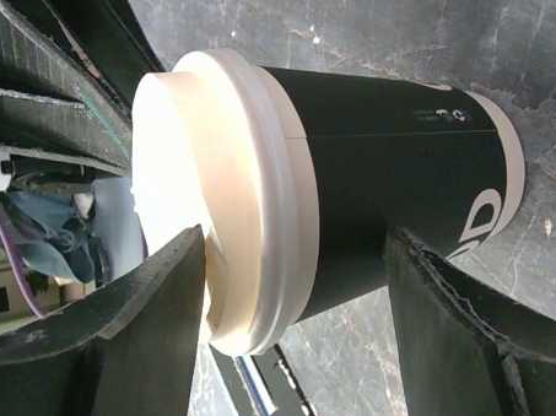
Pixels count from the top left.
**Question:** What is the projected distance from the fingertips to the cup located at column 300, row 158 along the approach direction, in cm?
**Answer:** roughly 0.6 cm

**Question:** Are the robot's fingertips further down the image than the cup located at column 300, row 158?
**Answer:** yes

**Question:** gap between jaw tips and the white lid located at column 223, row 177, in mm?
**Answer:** roughly 33 mm

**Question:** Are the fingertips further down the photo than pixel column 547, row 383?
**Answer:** no

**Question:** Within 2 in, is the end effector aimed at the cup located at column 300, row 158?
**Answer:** yes

